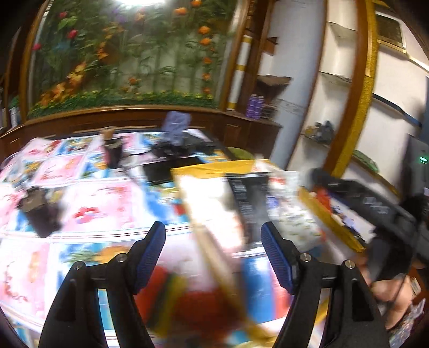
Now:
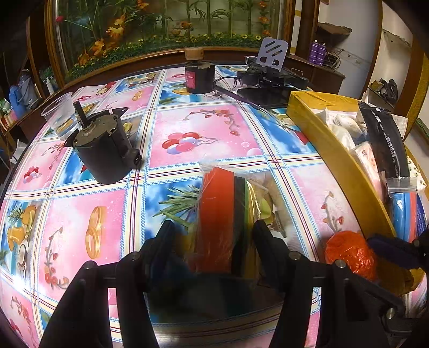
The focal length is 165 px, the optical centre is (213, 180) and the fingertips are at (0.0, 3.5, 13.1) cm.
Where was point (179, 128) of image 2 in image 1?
[87, 203]
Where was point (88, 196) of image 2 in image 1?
[29, 243]
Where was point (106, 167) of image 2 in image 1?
[39, 226]
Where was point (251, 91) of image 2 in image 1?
[151, 166]
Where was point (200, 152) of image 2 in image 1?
[94, 223]
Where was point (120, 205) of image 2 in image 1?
[47, 252]
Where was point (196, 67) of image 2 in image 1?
[108, 147]
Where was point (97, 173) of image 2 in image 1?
[34, 229]
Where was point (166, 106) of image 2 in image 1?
[85, 179]
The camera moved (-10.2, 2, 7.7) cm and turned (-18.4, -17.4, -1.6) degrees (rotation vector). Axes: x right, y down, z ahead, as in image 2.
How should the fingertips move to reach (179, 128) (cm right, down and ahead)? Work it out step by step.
Match in image 1: (87, 203)
Lens distortion: too large to triangulate
Estimated depth ≈ 20.9 cm
Right of the camera ≈ -4.5 cm
Down from the camera ≈ -6.8 cm
From the fingertips = (right, down, depth) - fingertips = (-4.5, -6.8, 20.9) - (0.0, 3.5, 13.1) = (-4.5, -10.3, 7.8) cm
Between the fingers? no
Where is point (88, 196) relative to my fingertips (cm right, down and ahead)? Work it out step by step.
Match in image 1: (29, 243)
Lens distortion: too large to triangulate
Estimated depth ≈ 14.5 cm
Right of the camera ≈ -14.1 cm
Down from the camera ≈ 1.8 cm
From the fingertips = (right, down, depth) - fingertips = (-14.1, 1.8, 14.5) - (0.0, 3.5, 13.1) = (-14.1, -1.7, 1.4) cm
Between the fingers? no
